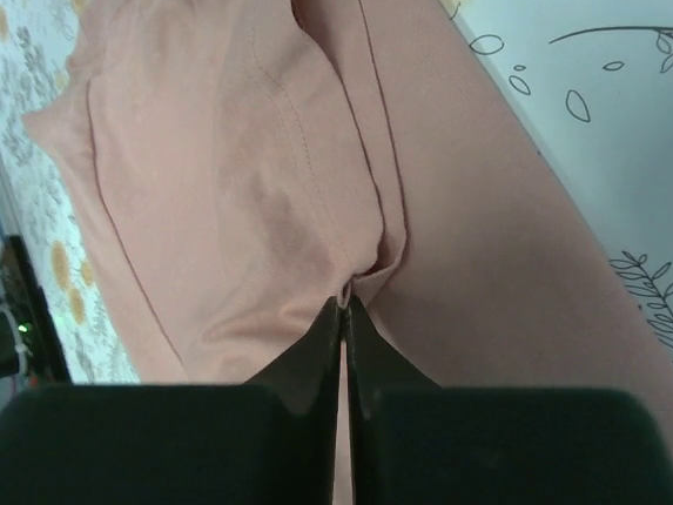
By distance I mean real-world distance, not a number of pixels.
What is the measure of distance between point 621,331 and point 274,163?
12.0 centimetres

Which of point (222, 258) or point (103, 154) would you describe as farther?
point (103, 154)

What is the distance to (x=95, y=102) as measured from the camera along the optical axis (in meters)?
0.264

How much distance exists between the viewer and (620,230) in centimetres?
10.8

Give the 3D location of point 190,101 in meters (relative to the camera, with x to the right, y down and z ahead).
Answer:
(-0.066, -0.068, 0.208)

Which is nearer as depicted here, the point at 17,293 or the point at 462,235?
the point at 462,235

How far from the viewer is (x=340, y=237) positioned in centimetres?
15.4

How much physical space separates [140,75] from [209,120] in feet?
0.214

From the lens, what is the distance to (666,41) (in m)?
0.098

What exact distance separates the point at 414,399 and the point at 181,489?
0.017m

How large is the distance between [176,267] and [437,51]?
0.159m

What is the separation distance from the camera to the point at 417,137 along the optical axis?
13.7cm

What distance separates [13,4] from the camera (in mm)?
376

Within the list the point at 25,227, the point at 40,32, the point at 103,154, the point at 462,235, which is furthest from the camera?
the point at 25,227

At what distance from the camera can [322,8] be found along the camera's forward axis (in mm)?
151

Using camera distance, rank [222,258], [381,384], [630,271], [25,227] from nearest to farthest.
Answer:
[381,384]
[630,271]
[222,258]
[25,227]

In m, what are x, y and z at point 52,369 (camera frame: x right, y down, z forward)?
(-0.250, 0.103, 0.410)

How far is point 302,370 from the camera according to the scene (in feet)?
0.287

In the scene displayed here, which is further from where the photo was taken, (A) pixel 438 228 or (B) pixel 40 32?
(B) pixel 40 32

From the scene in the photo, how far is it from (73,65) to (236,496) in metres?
0.321

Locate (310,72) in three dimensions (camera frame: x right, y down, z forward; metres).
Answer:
(-0.009, -0.060, 0.154)

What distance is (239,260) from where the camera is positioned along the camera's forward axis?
181 mm
